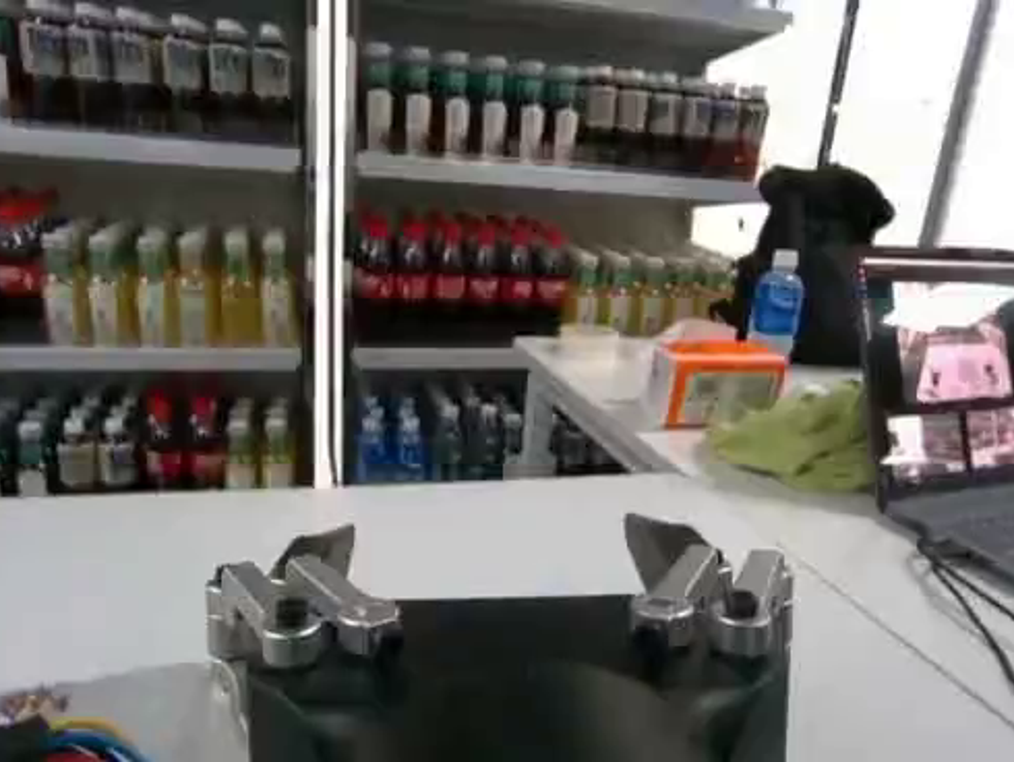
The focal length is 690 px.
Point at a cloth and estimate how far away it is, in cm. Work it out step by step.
Location: (797, 440)
Endpoints: (783, 398), (794, 484)
Span in the image = √((794 − 783)² + (484 − 398)²) = 87 px
Physical span ≈ 9.3 cm
Distance = focal length × physical span ÷ span in the image = 690 × 9.3 ÷ 87 = 73.8 cm
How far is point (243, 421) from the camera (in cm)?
133.0
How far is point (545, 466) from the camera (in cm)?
128.0
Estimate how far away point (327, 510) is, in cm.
55.9
